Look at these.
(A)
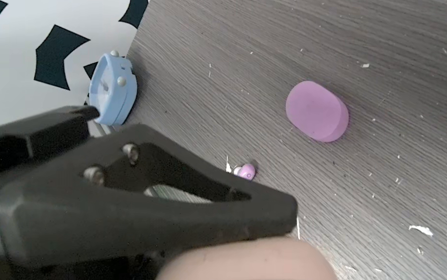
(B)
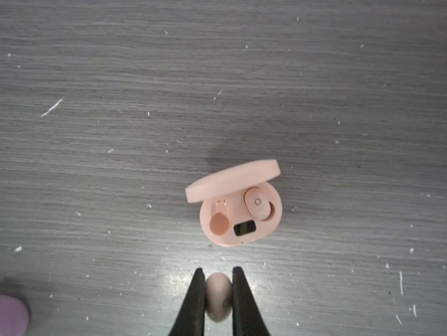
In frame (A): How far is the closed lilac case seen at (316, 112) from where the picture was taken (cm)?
That's 28.0 centimetres.
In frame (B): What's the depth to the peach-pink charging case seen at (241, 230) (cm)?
13.3 centimetres.
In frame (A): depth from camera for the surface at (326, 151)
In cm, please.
Its depth is about 29.5 centimetres.
